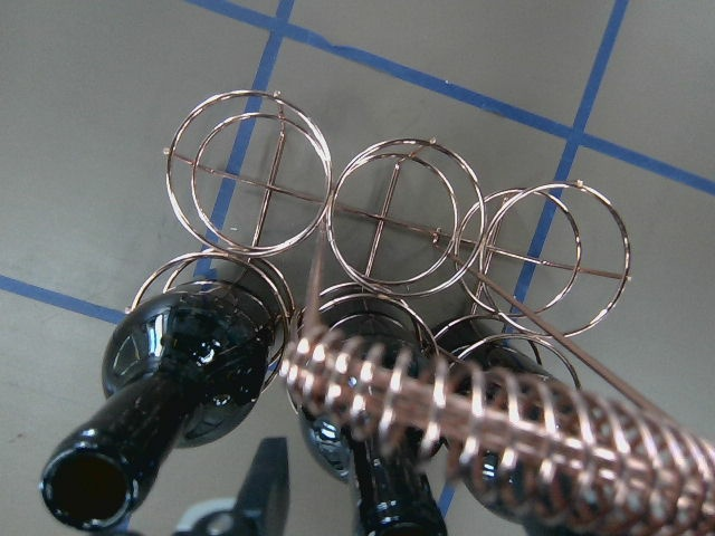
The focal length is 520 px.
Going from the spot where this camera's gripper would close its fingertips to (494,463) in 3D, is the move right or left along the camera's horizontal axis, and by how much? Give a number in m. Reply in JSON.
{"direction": "right", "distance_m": 0.019}

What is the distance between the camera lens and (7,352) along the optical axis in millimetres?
384

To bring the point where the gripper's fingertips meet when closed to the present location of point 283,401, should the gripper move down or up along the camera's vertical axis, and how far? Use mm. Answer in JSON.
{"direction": "down", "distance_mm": 46}

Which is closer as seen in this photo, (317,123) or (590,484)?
(590,484)

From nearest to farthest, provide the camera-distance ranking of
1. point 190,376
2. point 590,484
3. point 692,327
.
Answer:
point 590,484, point 190,376, point 692,327

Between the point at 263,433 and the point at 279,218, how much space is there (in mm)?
168

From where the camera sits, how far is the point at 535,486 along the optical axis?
0.348ft

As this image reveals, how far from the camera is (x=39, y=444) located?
393 mm

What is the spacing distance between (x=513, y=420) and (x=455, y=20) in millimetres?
352

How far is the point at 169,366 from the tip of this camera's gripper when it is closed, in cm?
9.7

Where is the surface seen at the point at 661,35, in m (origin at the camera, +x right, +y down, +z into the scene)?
(0.227, -0.175, 0.392)

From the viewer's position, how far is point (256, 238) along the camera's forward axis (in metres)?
0.383

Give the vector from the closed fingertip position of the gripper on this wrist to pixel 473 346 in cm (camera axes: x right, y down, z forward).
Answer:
(5.7, -0.9, 16.0)

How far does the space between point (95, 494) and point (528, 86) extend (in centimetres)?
37.4

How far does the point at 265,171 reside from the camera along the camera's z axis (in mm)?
381

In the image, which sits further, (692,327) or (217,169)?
(692,327)

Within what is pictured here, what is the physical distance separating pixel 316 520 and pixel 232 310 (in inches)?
5.63

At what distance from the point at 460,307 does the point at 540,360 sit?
0.072m

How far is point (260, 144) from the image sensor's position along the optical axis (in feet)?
1.244

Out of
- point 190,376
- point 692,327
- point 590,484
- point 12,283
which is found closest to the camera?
point 590,484

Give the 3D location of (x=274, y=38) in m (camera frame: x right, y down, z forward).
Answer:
(-0.065, -0.164, 0.373)

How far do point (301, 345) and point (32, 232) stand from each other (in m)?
0.362

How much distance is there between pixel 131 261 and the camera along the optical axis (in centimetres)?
38.3

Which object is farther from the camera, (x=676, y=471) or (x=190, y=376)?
(x=190, y=376)

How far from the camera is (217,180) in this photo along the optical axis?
14.99 inches

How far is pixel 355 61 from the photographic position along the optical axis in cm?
37.9

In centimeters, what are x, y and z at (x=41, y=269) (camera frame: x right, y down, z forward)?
(-23.7, 0.4, 37.9)
